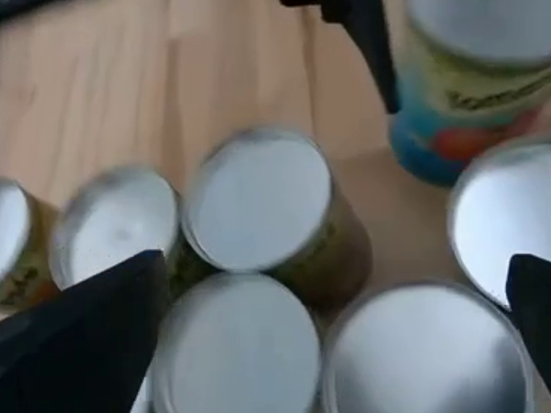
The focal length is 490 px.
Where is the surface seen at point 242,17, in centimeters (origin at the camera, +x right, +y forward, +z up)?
(-3.1, 45.7, 17.9)

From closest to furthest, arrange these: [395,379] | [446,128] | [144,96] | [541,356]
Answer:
[541,356]
[395,379]
[446,128]
[144,96]

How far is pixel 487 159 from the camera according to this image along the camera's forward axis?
178 mm

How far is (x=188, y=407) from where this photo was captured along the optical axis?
18.1 centimetres

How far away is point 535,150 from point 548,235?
33 mm

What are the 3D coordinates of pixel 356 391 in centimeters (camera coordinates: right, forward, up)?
(2.7, 16.1, -6.1)

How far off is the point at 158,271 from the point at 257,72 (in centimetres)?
34.7

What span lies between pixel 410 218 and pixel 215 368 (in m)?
0.161

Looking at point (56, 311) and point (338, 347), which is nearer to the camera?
point (56, 311)

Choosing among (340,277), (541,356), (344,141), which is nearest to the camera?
(541,356)

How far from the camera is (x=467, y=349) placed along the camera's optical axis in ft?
0.504

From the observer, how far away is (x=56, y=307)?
7.6cm

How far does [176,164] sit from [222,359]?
25.2 centimetres

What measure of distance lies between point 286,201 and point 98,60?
38.8 cm

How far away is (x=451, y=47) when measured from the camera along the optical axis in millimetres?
157

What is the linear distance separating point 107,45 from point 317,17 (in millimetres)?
230

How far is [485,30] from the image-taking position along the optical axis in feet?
0.517

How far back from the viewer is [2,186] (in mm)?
258

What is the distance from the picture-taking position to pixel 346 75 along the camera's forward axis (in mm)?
385

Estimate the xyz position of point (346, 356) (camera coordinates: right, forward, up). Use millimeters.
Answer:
(24, 167, -51)

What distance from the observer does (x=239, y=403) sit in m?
0.175

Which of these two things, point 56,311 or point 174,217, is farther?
point 174,217

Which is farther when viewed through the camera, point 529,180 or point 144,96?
point 144,96
